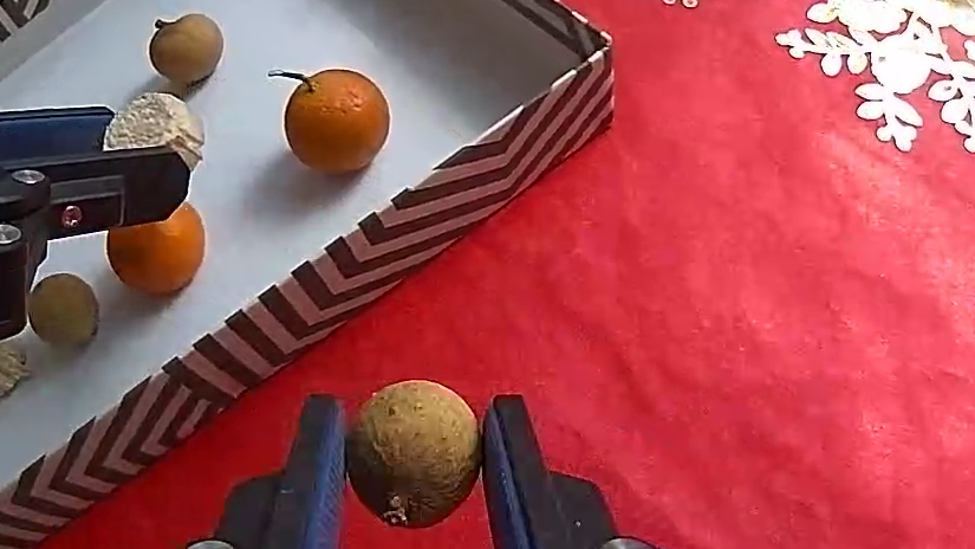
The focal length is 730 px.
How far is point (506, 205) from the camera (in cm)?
21.6
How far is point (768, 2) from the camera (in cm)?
22.8
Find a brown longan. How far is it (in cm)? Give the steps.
Position in the image: (413, 450)
Edge pixels: (414, 380), (414, 528)
Size in pixels = 528 − 380 = 148 px
Physical size ≈ 2.5 cm
Distance from the camera = focal length × physical size ÷ size in pixels = 730 × 2.5 ÷ 148 = 12.3 cm
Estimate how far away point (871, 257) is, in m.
0.177
